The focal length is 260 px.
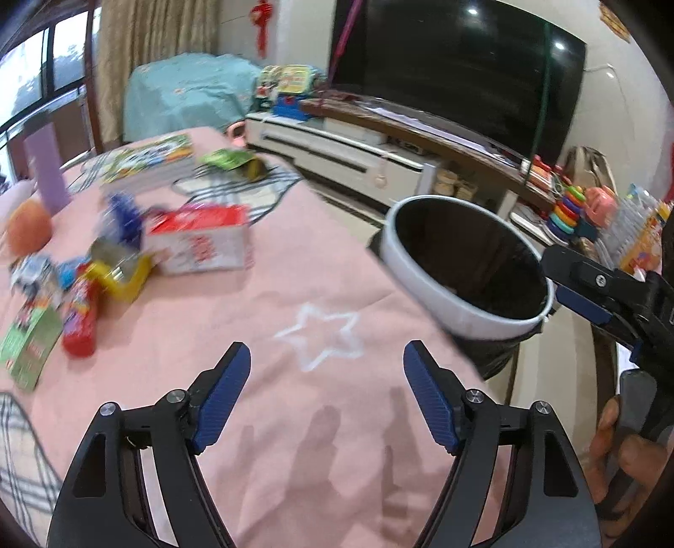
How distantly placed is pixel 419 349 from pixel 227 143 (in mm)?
525

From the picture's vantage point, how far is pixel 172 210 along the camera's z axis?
0.639ft

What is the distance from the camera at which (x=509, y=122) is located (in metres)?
0.718

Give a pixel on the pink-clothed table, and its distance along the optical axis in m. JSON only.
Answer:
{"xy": [270, 295], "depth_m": 0.200}

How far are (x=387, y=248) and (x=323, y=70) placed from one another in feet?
4.963

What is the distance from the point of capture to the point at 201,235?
18.8 centimetres

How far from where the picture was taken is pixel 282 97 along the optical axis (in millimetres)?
1257

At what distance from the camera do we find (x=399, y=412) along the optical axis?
0.472ft

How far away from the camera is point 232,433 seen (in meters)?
0.125

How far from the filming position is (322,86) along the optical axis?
1.194 m

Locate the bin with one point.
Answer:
[421,270]

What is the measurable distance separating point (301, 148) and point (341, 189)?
316 millimetres

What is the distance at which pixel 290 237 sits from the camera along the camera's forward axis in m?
0.252

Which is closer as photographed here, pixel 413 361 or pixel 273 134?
pixel 413 361

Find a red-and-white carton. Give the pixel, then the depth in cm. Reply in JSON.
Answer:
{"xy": [202, 245], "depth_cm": 19.4}

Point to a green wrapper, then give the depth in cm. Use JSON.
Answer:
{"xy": [228, 158], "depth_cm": 32.7}

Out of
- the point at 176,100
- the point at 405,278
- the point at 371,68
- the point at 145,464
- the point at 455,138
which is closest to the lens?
the point at 145,464

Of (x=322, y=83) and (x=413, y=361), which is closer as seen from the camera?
(x=413, y=361)

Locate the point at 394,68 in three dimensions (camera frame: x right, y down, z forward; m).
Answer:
(0.328, -0.975, 0.898)

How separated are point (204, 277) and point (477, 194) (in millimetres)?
1276

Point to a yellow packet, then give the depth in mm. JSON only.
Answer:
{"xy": [122, 274], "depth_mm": 148}

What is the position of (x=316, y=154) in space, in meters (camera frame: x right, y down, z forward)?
(-0.041, -0.624, 1.227)

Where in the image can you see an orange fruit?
[30,232]
